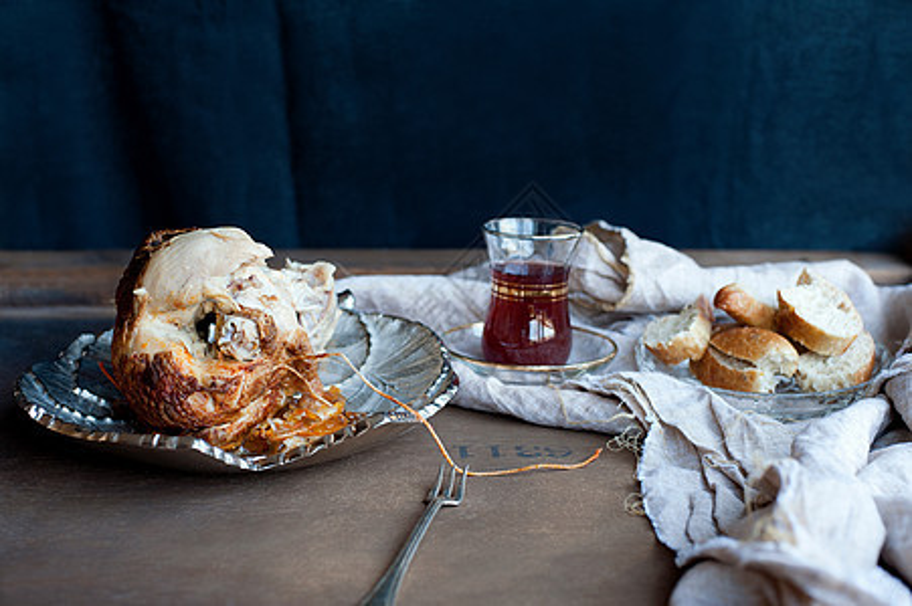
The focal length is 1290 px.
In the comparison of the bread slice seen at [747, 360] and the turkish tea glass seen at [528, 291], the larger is the turkish tea glass.
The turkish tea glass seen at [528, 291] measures 49 mm across.
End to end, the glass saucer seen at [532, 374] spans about 110 mm.
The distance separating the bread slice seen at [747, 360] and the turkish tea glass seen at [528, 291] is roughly 145 mm.
